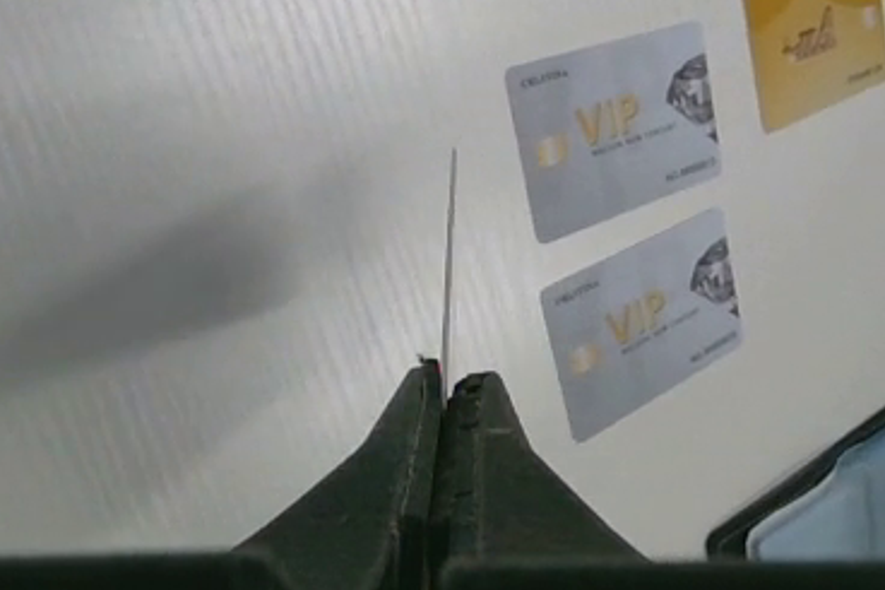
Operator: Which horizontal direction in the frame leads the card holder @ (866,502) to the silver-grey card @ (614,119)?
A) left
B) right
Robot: A
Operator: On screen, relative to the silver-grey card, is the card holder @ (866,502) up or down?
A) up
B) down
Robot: B
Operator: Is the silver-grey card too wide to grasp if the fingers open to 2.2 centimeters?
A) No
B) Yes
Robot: B
